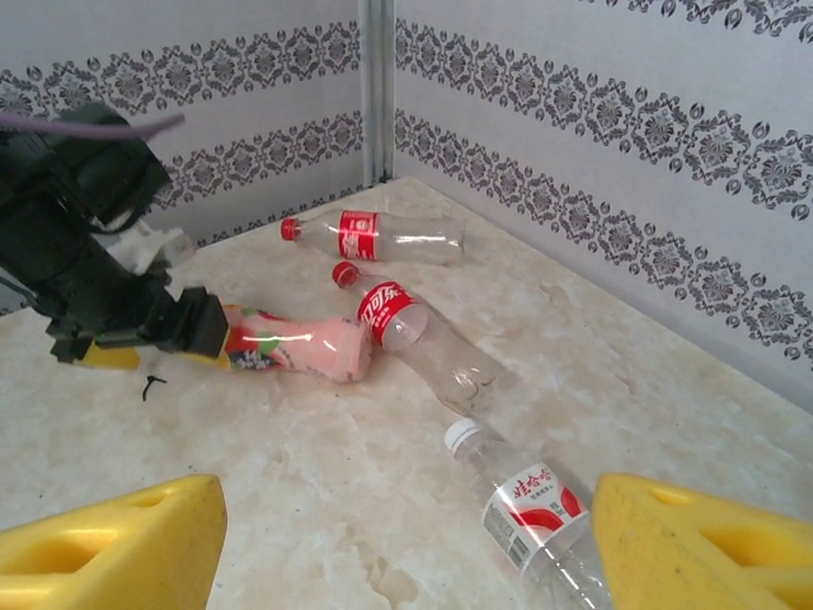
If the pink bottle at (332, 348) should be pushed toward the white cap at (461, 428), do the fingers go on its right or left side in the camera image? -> left
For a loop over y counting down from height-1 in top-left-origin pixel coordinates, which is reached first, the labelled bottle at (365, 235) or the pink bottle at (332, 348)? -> the pink bottle
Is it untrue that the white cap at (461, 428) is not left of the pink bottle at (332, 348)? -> no
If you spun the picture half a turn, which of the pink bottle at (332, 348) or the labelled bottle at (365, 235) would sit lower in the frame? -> the labelled bottle
